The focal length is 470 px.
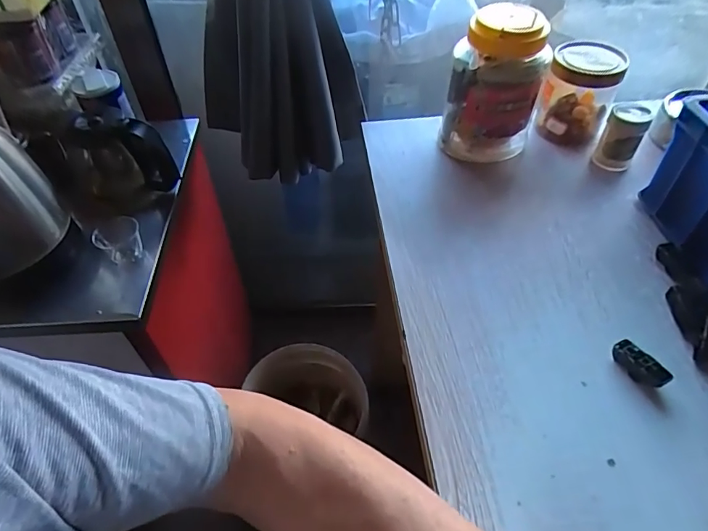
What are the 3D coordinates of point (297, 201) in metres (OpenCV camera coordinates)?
(-0.151, -0.173, 1.245)

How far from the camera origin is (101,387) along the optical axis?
27.5cm

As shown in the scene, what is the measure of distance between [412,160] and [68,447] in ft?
1.660

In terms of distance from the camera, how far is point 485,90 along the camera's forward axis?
54.9cm

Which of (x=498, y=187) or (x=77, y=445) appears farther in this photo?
(x=498, y=187)

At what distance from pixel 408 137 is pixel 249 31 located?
0.249 meters

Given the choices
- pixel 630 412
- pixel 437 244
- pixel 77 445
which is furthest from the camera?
pixel 437 244

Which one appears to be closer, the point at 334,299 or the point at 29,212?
the point at 29,212

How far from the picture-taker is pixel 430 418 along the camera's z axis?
0.411 m

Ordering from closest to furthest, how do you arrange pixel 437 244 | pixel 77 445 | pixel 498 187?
pixel 77 445, pixel 437 244, pixel 498 187

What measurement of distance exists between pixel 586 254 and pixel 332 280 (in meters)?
0.895

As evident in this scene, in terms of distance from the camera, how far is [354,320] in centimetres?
133.1

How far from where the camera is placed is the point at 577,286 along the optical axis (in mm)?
490

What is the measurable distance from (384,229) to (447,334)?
0.151m

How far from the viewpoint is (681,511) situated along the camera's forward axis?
0.361 m

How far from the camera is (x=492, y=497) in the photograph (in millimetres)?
366

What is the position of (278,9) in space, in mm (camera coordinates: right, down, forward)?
(-80, -271, 484)

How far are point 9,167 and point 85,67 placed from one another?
0.715 feet

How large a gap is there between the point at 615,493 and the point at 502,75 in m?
0.423

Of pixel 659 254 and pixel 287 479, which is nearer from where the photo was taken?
pixel 287 479

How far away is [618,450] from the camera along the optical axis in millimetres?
388

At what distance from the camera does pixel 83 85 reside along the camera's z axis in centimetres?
62.2

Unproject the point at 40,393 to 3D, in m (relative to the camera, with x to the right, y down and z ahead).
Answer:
(-0.165, 0.067, 0.243)
